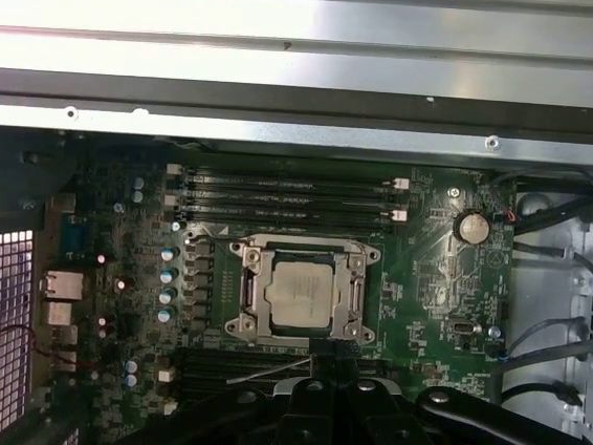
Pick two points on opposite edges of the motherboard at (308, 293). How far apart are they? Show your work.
Actual size ≈ 28.7 cm
Edge pixels: (82, 293), (507, 293)
Size in pixels = 507 - 82 = 425 px
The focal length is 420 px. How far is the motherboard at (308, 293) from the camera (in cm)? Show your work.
Depth = focal length * actual size / size in pixels = 420 * 28.7 / 425 = 28.4 cm
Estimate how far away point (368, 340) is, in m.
0.29
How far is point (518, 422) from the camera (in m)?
0.10
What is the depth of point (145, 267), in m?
0.29
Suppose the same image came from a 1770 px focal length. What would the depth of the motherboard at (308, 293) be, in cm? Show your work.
Depth = focal length * actual size / size in pixels = 1770 * 28.7 / 425 = 119.5 cm
